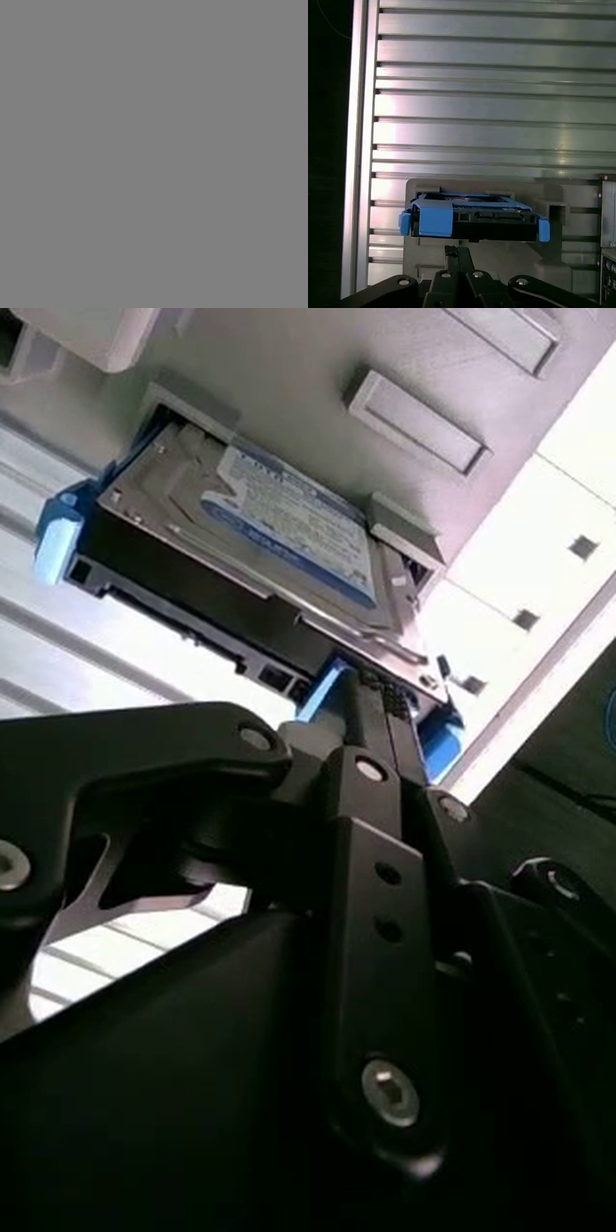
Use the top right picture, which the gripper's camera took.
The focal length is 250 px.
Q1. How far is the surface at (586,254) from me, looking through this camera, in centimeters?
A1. About 36.4cm

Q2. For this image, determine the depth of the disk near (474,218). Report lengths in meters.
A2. About 0.202m

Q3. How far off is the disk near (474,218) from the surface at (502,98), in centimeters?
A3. About 21.5cm

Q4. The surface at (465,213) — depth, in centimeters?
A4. About 20.3cm

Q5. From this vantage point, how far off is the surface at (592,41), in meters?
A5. About 0.378m

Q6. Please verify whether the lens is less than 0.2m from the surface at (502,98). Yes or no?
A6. No

